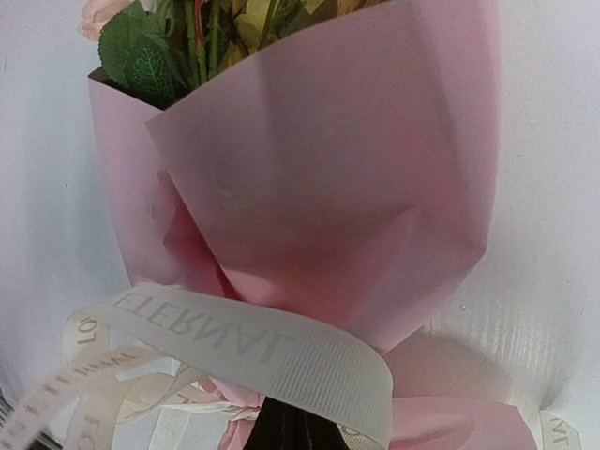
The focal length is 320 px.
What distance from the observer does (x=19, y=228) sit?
0.847ft

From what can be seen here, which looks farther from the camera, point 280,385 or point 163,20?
point 163,20

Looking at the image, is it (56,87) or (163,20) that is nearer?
(163,20)

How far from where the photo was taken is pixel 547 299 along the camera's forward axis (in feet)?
0.429

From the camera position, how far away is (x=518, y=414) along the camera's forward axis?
134mm

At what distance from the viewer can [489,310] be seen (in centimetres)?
14.1

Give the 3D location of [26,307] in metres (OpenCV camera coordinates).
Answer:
(-0.297, 0.091, 0.267)

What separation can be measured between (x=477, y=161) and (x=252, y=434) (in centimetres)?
14.5

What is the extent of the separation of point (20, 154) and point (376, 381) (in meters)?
0.374

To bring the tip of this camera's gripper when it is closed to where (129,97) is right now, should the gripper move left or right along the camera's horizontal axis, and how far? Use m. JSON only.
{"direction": "left", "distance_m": 0.069}

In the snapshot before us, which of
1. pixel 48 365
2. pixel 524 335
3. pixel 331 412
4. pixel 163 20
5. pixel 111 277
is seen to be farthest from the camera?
pixel 48 365

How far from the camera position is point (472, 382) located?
145 mm

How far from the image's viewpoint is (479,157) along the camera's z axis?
13.6 cm

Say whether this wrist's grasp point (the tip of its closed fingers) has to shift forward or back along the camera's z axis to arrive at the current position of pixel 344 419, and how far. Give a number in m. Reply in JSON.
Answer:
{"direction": "back", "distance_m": 0.026}

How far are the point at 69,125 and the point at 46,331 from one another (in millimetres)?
210

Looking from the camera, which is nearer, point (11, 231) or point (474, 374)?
point (474, 374)

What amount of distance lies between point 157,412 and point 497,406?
0.242 m

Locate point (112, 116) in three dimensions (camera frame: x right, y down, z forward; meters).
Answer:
(-0.076, -0.046, 0.117)

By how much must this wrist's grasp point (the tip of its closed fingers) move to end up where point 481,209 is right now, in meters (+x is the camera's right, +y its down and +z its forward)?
(0.089, -0.059, 0.045)

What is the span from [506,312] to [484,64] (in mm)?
127

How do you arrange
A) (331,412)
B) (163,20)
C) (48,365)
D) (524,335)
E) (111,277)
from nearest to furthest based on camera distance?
1. (331,412)
2. (163,20)
3. (524,335)
4. (111,277)
5. (48,365)

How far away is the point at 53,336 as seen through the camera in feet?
0.825

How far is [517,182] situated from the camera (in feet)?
0.436

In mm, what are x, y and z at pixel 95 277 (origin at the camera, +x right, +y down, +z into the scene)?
(-156, 41, 219)

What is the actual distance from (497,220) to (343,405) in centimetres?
12.0

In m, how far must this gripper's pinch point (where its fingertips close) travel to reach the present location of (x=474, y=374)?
0.114

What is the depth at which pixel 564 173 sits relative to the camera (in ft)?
0.406
